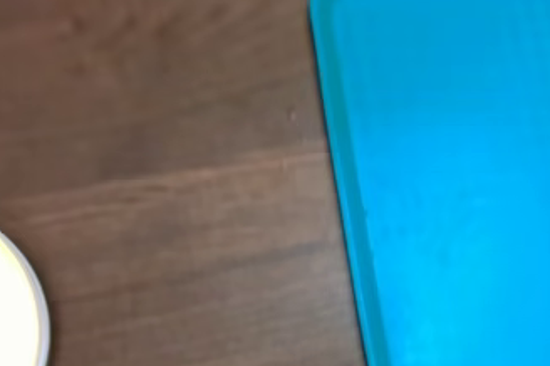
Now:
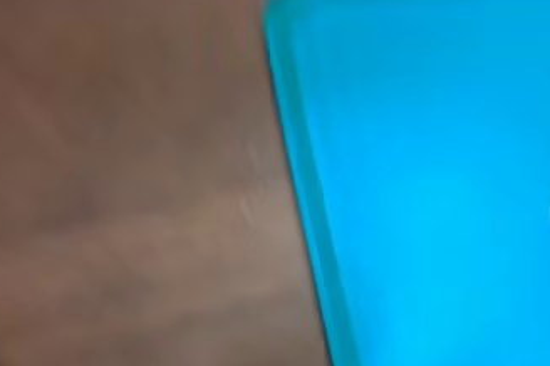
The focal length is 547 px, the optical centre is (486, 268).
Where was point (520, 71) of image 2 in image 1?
[541, 52]
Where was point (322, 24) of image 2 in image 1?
[361, 3]
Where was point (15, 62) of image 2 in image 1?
[89, 27]
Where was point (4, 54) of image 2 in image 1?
[79, 19]
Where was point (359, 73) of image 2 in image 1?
[393, 47]
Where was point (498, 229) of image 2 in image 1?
[516, 195]
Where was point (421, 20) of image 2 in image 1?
[451, 3]
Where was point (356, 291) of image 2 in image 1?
[382, 244]
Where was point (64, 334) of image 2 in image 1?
[117, 269]
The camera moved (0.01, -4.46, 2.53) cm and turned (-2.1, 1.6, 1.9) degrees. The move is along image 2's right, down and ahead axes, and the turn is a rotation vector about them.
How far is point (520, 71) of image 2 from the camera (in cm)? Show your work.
Same point in image 1: (541, 52)
Lens distortion: small
Corrected for the turn = (541, 52) rotated by (2.1, -1.6, -1.9) degrees = (519, 28)
Shift in y = 28 - 71 = -43 px
Pixels from centre = 28 - 268 = -240 px
Depth = (focal length * move down - pixels from centre * move ahead) / shift = (547 * (-4.46) - (-240) * 2.53) / (-43) = (-2439.62 - (-607.2)) / (-43) = -1832.42 / (-43) = 42.6 cm
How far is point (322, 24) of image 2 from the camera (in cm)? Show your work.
Same point in image 1: (361, 3)
Lens distortion: small
Corrected for the turn = (361, 3) rotated by (2.1, -1.6, -1.9) degrees = (333, -20)
Shift in y = -20 - 24 = -44 px
Pixels from centre = -20 - 268 = -288 px
Depth = (focal length * move down - pixels from centre * move ahead) / shift = (547 * (-4.46) - (-288) * 2.53) / (-44) = (-2439.62 - (-728.64)) / (-44) = -1710.98 / (-44) = 38.9 cm
